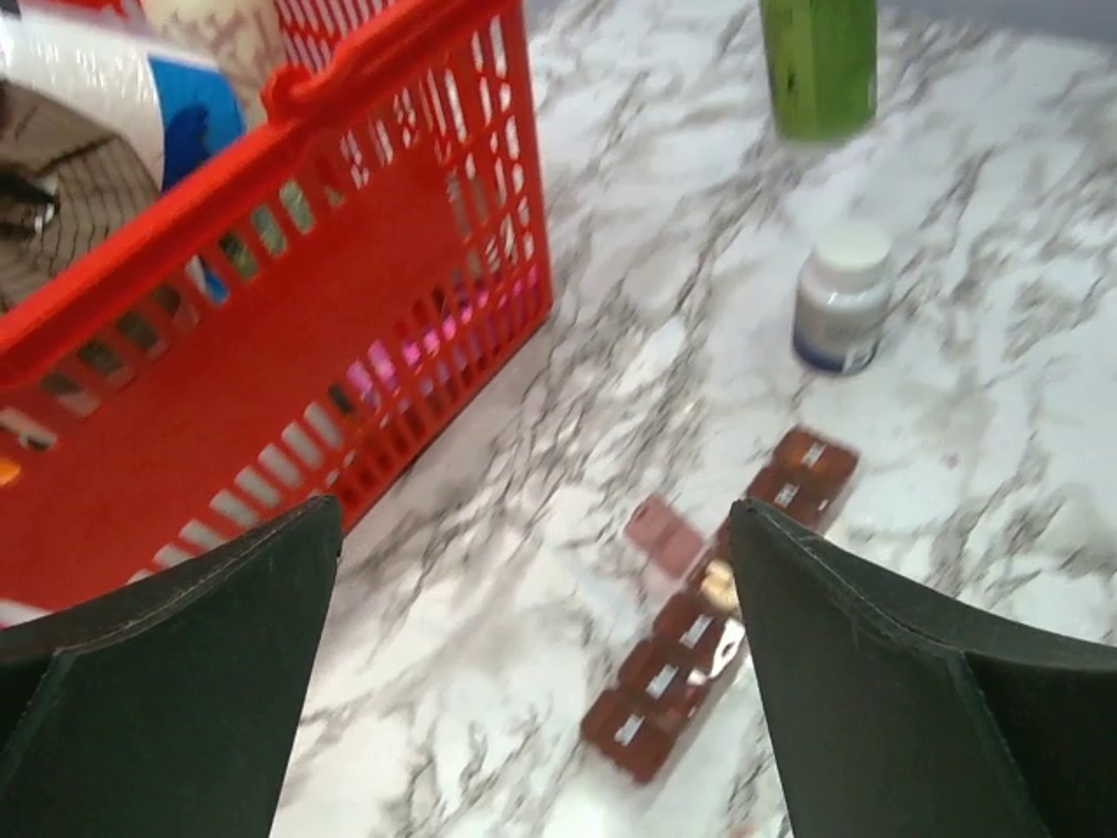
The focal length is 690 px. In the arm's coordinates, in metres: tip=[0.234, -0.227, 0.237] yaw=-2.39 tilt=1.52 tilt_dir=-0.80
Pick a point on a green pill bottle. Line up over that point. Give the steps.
Green pill bottle: at (821, 42)
Spot straight below the gripper: (644, 728)
Offset right in the picture ≈ 0.117 m
Offset up in the picture ≈ 0.247 m
Picture right, in the arm's axes = (cos(yaw), sin(yaw)) = (cos(-2.39), sin(-2.39)) = (-0.731, -0.683)
Picture up, in the arm's axes = (-sin(yaw), cos(yaw)) = (0.683, -0.731)
Move = offset right * picture right + offset up * picture up = 0.117 * (-0.731, -0.683) + 0.247 * (0.683, -0.731) = (0.083, -0.260) m
Target = tip + move = (0.234, -0.227) + (0.083, -0.260) = (0.317, -0.487) m
Distance to move = sqrt(0.083^2 + (-0.260)^2) = 0.273 m
Already lined up (within 0.02 m)? 0.273 >= 0.02, so no
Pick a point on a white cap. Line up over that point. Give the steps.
White cap: at (856, 245)
Spot straight below the gripper: (644, 728)
Offset right in the picture ≈ 0.135 m
Offset up in the picture ≈ 0.216 m
Picture right, in the arm's axes = (cos(yaw), sin(yaw)) = (cos(-2.39), sin(-2.39)) = (-0.731, -0.683)
Picture up, in the arm's axes = (-sin(yaw), cos(yaw)) = (0.683, -0.731)
Move = offset right * picture right + offset up * picture up = 0.135 * (-0.731, -0.683) + 0.216 * (0.683, -0.731) = (0.049, -0.250) m
Target = tip + move = (0.234, -0.227) + (0.049, -0.250) = (0.283, -0.477) m
Distance to move = sqrt(0.049^2 + (-0.250)^2) = 0.255 m
Already lined up (within 0.02 m)? 0.255 >= 0.02, so no
